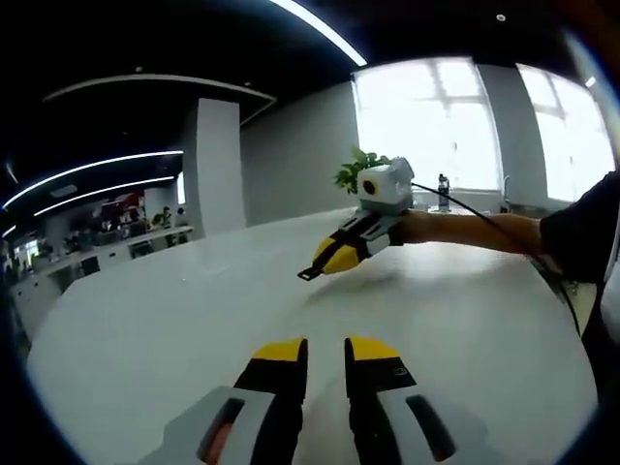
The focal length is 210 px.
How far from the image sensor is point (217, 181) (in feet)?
9.444

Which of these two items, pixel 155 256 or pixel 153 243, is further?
pixel 153 243

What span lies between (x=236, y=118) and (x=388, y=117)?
249.9cm

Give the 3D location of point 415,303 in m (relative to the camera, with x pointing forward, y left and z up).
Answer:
(0.222, -0.116, -0.072)

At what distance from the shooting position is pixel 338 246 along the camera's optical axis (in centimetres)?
30.1

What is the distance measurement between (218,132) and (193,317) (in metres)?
3.431

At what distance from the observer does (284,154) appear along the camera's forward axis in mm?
3263

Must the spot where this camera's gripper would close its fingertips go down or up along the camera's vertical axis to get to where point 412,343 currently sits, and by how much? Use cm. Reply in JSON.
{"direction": "down", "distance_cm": 4.0}

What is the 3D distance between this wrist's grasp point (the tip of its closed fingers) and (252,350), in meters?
0.091

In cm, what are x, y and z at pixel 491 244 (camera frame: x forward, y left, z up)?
(26.1, -29.6, -0.1)

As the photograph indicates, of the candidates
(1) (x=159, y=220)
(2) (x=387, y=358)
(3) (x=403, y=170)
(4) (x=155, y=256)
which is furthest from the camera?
(1) (x=159, y=220)

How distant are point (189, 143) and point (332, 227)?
10.443 feet

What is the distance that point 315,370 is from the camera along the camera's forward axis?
14.4 centimetres

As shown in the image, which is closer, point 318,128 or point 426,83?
point 426,83

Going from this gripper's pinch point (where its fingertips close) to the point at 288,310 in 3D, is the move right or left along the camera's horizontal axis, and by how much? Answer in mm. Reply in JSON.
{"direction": "left", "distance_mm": 35}

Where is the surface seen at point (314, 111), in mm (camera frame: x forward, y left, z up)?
(2713, 69, 2040)

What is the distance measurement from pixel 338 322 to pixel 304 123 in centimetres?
333.8

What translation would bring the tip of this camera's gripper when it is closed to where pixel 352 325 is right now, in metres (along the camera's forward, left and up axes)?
(0.075, -0.037, -0.034)

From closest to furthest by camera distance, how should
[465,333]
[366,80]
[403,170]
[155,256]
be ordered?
[465,333], [403,170], [155,256], [366,80]

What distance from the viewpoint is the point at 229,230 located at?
10.433ft

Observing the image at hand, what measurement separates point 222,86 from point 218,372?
10.305 feet

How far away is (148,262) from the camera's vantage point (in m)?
0.536

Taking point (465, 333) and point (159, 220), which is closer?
point (465, 333)

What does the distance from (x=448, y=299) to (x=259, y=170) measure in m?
4.039

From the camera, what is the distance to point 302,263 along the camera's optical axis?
0.411m

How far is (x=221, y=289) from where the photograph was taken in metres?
0.314

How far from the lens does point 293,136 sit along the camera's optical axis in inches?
120.49
